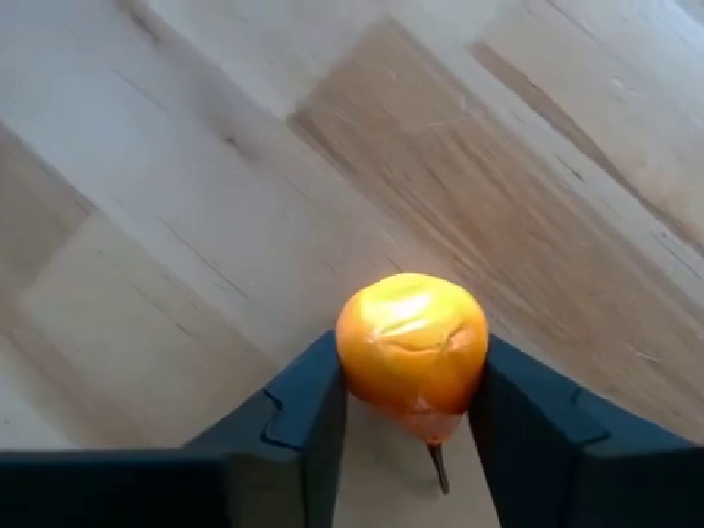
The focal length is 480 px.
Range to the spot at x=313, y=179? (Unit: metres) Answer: 0.114 metres
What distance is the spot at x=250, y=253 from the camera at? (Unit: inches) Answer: 4.5 inches
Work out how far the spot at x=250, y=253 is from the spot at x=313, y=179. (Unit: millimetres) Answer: 23 millimetres
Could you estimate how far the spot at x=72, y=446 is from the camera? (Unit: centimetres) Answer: 11.0 centimetres
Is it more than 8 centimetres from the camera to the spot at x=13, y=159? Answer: yep
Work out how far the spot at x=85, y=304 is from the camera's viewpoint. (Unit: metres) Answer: 0.112 metres
